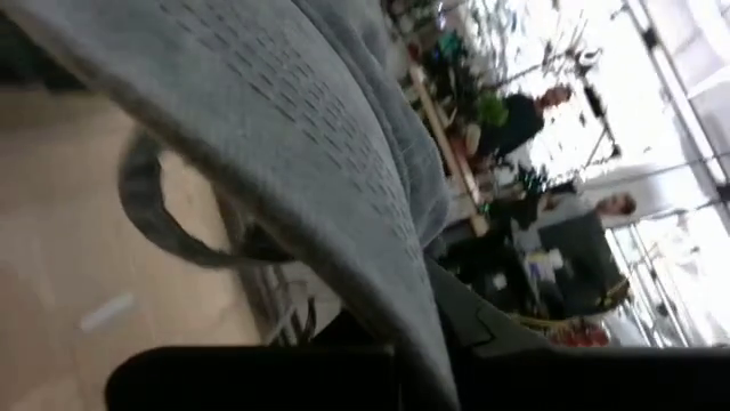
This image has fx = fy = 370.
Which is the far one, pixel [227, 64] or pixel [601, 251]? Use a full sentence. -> Comparing pixel [601, 251] and pixel [227, 64], the more distant object is pixel [601, 251].
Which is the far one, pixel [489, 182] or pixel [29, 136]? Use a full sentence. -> Comparing pixel [29, 136] and pixel [489, 182], the more distant object is pixel [489, 182].
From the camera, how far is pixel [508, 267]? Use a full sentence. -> Pixel [508, 267] appears at a camera distance of 2.45 meters.
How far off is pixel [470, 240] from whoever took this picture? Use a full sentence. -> Relative to the camera, pixel [470, 240] sits at a depth of 2.45 meters.
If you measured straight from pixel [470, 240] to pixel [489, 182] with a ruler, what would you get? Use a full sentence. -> As the crow flies, pixel [470, 240] to pixel [489, 182] is 0.53 meters.
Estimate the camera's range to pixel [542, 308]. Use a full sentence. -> From where the picture was taken, pixel [542, 308] is about 2.24 meters away.
